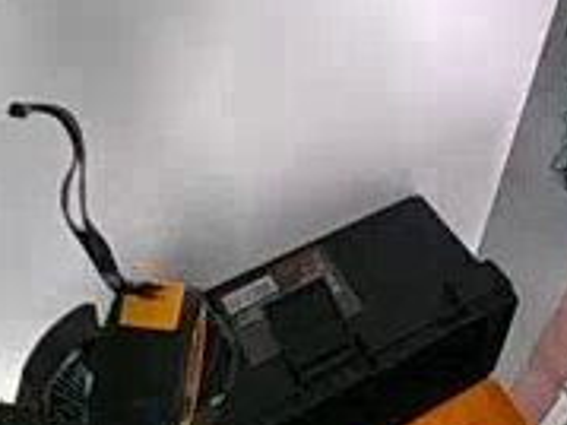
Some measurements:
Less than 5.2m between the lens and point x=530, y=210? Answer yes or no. Yes.
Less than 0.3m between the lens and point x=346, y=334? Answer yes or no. No.
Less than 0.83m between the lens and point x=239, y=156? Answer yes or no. Yes.
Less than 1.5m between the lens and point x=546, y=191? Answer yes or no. No.
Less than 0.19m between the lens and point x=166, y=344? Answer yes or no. No.
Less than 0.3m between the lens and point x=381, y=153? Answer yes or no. No.
